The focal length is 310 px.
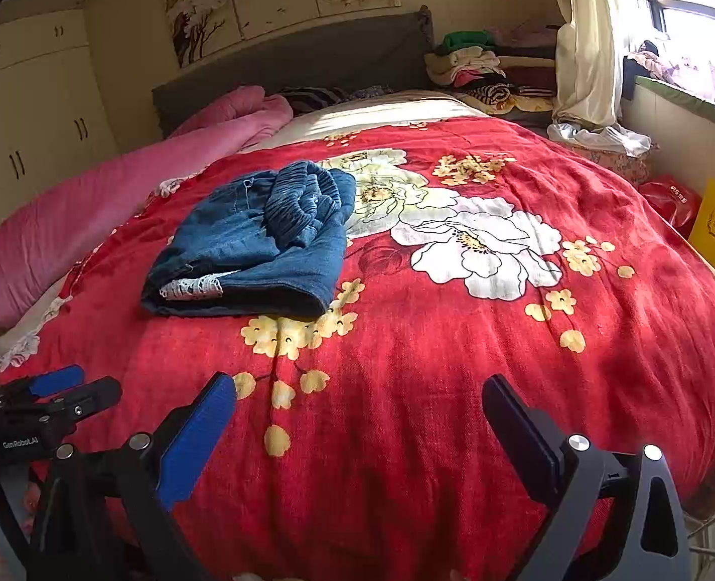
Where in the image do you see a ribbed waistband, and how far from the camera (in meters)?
[307, 202], 0.250 meters

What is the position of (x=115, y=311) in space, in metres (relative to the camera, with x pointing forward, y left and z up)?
(0.271, 0.277, -0.024)

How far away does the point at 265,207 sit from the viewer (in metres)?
0.24

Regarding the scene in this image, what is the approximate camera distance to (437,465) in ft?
0.40

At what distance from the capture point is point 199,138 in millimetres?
783

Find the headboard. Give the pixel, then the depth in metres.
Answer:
(312, 57), 1.623 metres

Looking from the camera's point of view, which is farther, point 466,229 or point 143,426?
point 466,229

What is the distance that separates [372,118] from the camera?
0.87 meters

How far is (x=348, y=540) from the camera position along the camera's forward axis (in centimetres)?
11.1

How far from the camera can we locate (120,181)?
58.6 cm

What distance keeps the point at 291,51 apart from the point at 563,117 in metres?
1.76

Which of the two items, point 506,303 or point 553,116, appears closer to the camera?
point 506,303

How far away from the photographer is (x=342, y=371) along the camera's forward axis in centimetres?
16.8

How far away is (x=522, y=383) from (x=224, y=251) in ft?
0.72

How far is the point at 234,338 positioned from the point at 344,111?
49.95 inches

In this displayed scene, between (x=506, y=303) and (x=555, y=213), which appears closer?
(x=506, y=303)

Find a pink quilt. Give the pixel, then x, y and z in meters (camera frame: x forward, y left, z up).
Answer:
(111, 202), at (0.565, 0.615, 0.220)

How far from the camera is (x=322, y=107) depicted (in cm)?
151.0

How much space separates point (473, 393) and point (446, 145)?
437mm

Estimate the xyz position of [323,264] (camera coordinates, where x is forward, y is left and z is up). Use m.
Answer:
(0.216, 0.024, 0.019)
